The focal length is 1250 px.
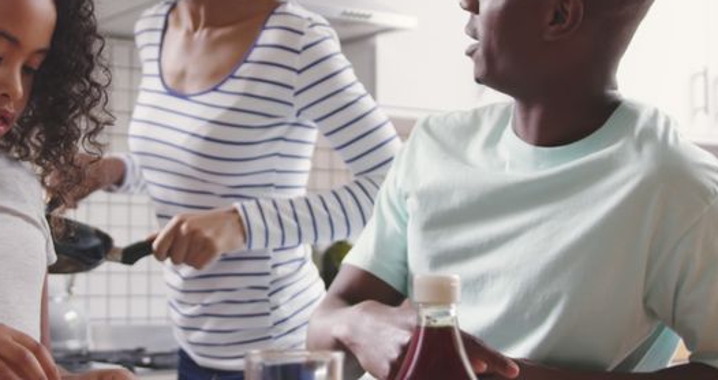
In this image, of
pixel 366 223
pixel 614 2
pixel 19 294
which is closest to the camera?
pixel 19 294

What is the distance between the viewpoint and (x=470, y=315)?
1.52 metres

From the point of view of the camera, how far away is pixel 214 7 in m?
2.10

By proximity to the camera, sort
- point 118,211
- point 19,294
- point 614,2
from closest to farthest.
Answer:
point 19,294, point 614,2, point 118,211

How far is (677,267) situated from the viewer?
1402 millimetres

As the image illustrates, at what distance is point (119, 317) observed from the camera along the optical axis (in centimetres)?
306

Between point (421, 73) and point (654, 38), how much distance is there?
92cm

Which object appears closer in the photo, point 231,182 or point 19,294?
point 19,294

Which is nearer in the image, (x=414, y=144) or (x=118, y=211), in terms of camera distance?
(x=414, y=144)

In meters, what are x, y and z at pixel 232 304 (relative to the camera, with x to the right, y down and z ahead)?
(-0.20, 0.18, 1.96)

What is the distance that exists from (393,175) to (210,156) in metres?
0.40

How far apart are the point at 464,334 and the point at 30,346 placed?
1.20 feet

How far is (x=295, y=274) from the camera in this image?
202cm

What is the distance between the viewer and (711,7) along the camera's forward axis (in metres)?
3.93

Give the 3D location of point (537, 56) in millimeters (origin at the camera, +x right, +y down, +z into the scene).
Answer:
(215, -162, 1529)

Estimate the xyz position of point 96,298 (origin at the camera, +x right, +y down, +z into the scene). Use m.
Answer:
(-0.64, 0.26, 3.02)

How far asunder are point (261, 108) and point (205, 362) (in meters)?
0.41

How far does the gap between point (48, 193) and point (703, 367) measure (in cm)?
78

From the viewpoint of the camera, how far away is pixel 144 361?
2651 millimetres

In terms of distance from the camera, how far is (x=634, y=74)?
3.69 metres

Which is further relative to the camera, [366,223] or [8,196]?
[366,223]

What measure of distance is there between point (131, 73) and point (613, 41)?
5.92 ft

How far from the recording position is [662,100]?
3.76 meters
